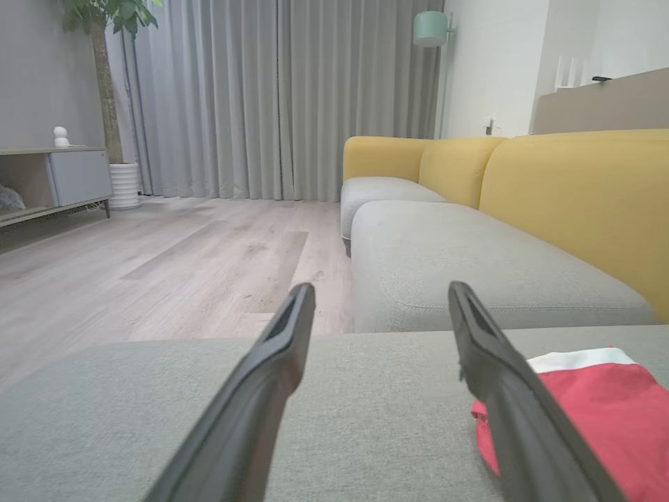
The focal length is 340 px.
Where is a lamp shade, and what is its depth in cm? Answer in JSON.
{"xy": [430, 21], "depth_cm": 271.4}
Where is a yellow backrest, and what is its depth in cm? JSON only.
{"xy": [644, 199], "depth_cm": 74.1}
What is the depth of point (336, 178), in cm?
353.8
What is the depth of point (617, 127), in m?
1.204
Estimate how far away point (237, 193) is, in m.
3.453
